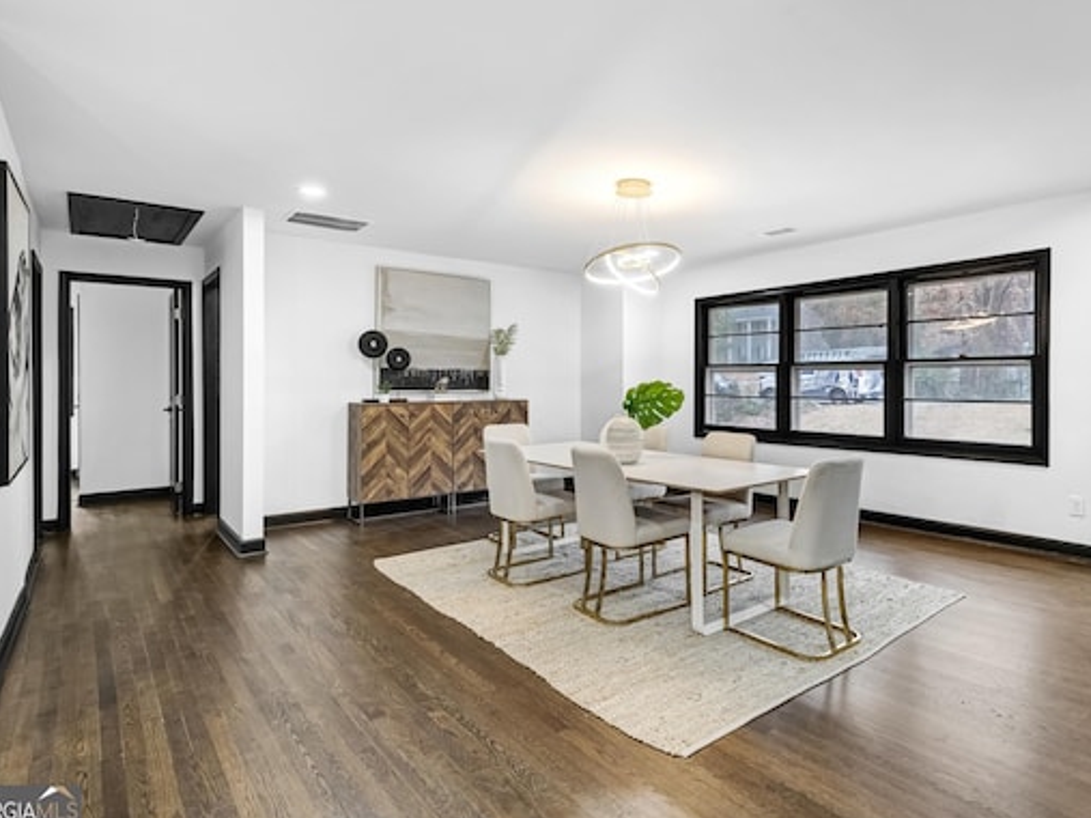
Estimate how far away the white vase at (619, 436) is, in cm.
405.1
